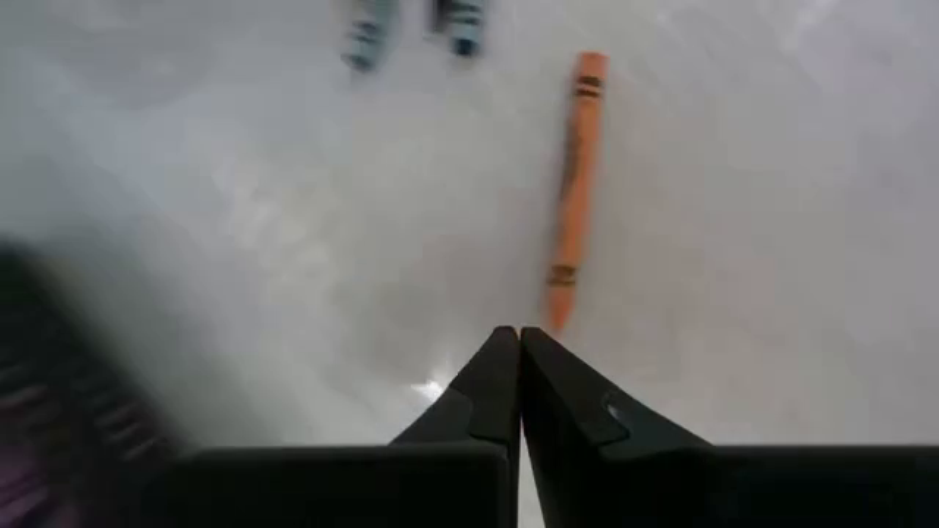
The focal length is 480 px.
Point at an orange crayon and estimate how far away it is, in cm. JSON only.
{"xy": [592, 63], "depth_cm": 15.5}
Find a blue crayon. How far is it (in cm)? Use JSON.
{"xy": [370, 30], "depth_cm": 15.9}
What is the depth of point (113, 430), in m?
0.157
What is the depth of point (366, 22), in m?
0.158
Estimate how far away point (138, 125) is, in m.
0.169
